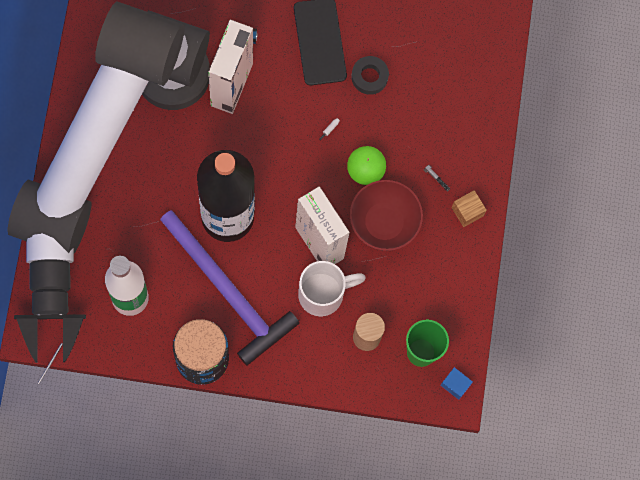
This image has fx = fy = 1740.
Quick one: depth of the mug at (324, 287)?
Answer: 2.86 meters
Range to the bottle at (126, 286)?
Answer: 2.68 meters
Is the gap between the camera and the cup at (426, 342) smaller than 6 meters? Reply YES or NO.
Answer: YES
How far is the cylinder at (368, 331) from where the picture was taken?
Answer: 2.76 meters
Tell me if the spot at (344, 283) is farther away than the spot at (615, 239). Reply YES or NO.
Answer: NO
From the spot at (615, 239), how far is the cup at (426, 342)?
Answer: 0.86 meters
